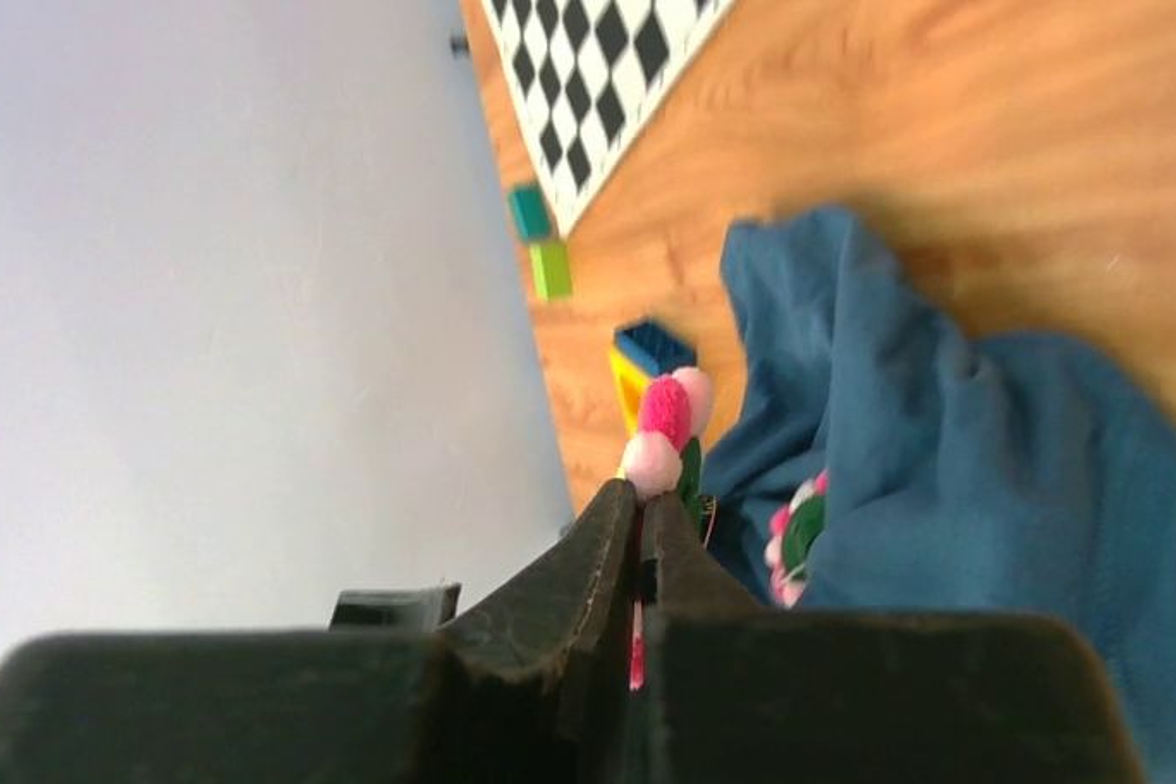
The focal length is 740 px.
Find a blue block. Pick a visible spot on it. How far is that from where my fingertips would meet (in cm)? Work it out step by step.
Where the fingertips would meet: at (642, 497), depth ≈ 14.9 cm
Blue block: at (525, 198), depth ≈ 68.0 cm
Ahead = object depth - fingertip depth = 68.0 - 14.9 = 53.1 cm
Right of the fingertips ≈ -12.9 cm
Down from the fingertips ≈ -21.2 cm
Total distance = √(ahead² + right² + down²) = √(53.1² + (-12.9)² + (-21.2)²) = 58.6 cm
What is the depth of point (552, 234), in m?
0.684
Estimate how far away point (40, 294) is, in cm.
63.3
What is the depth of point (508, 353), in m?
0.846
